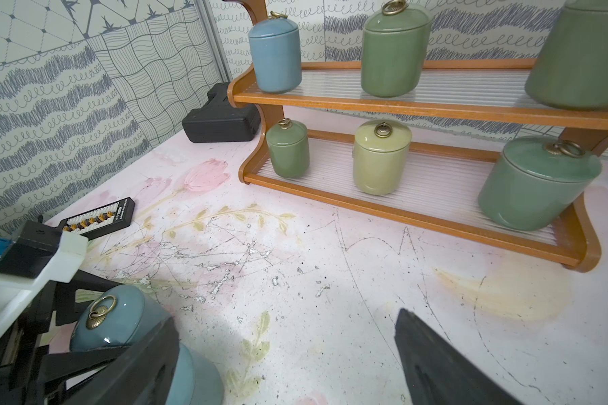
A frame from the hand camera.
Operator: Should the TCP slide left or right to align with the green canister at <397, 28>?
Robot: right
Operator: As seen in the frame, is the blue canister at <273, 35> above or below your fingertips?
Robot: Above.
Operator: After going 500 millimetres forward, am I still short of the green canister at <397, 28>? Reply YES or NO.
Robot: NO.
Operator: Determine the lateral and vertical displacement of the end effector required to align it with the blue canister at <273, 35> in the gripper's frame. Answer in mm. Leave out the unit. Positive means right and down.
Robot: [-19, -134]
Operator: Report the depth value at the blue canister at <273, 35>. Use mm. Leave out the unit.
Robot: 307
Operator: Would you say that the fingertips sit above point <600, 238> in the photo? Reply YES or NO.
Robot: NO.
